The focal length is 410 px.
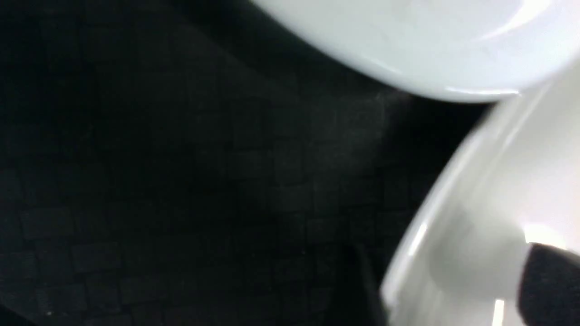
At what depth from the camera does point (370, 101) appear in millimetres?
116

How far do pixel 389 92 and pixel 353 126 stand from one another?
0.045ft

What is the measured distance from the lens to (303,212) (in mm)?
119

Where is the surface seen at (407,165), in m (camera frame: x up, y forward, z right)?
(0.001, 0.122, 0.032)

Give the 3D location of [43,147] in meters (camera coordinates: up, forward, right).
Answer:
(0.006, 0.104, -0.064)

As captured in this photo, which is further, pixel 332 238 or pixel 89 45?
pixel 332 238

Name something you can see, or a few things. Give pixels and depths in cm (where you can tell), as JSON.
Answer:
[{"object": "dish", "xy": [430, 45]}, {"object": "plate", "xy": [498, 204], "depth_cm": 12.8}, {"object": "tray floor", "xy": [181, 181], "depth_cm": 11.1}]

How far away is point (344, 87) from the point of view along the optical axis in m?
0.11

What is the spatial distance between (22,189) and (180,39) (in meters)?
0.06

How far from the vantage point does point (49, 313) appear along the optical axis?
11.3 centimetres

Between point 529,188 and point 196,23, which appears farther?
point 529,188

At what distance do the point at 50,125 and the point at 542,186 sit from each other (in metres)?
0.14

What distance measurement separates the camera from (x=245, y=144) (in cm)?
11.3

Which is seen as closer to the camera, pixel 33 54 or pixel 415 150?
pixel 33 54

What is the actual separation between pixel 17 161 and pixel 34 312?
4.2 cm

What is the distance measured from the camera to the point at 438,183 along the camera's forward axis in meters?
0.12

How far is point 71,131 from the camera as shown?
105mm

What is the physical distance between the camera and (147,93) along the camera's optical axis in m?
0.11
